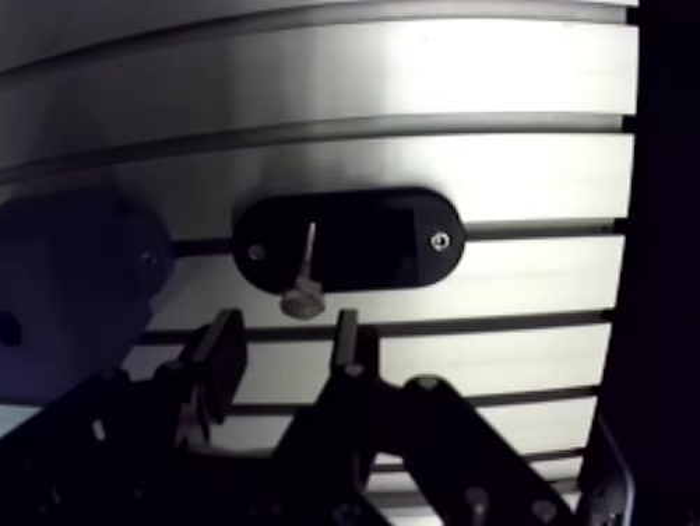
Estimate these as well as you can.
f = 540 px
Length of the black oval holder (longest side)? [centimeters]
Roughly 10 cm
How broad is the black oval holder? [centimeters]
Roughly 4 cm
